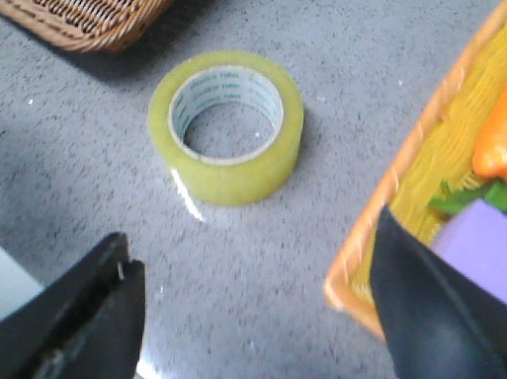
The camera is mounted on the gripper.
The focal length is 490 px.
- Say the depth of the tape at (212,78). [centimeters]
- 37.0 centimetres
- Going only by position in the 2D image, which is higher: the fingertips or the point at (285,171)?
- the point at (285,171)
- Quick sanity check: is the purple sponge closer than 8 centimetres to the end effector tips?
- no
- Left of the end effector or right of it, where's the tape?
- left
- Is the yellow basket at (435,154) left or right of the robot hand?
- right
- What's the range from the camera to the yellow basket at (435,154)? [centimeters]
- 32.3 centimetres
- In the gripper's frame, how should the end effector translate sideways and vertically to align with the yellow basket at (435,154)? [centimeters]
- right by 12.2 centimetres, down by 5.7 centimetres
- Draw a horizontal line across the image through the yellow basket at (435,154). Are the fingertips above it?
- no
